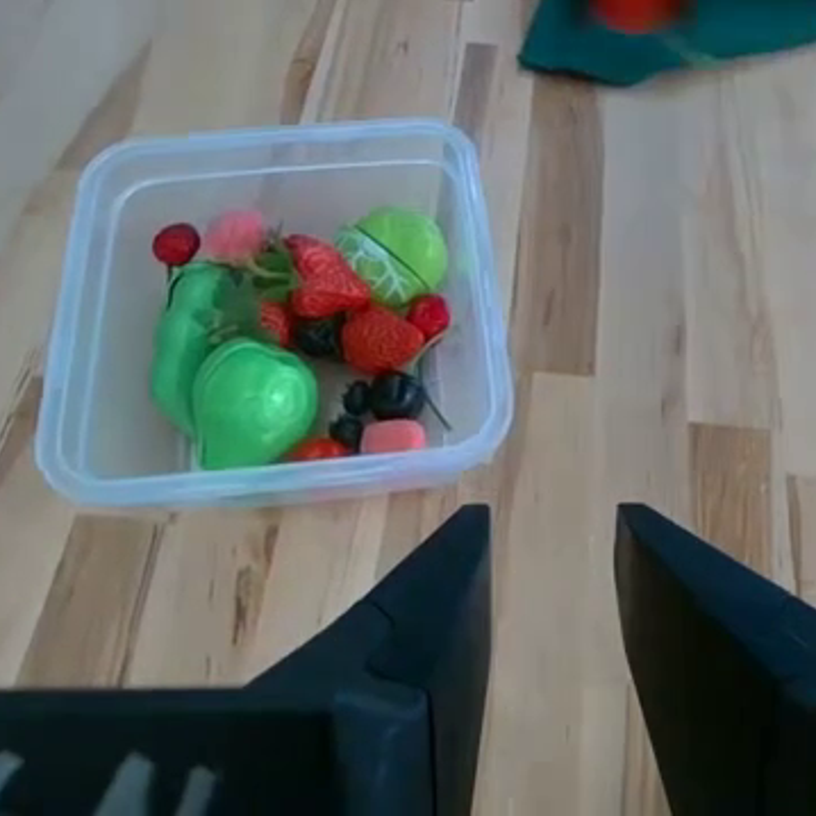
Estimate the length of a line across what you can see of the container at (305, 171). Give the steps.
Real span ≈ 17.8 cm
Opposite edges: (53, 332), (495, 300)
Span in the image = √((495 - 53)² + (332 - 300)²) = 443 px
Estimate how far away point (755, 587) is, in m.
0.08
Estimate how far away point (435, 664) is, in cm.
6.2
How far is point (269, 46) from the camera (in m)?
0.47
